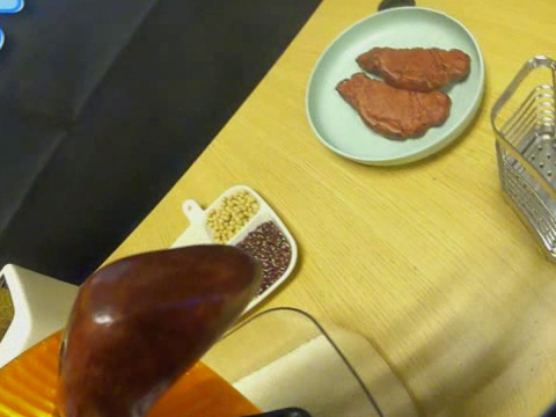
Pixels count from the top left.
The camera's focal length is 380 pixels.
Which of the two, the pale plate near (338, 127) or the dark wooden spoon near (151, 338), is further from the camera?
The pale plate

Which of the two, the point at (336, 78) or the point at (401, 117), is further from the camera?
The point at (336, 78)

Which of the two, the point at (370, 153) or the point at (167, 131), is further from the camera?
The point at (167, 131)

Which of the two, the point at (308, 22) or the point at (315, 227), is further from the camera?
The point at (308, 22)

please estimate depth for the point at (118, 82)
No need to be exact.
50 cm

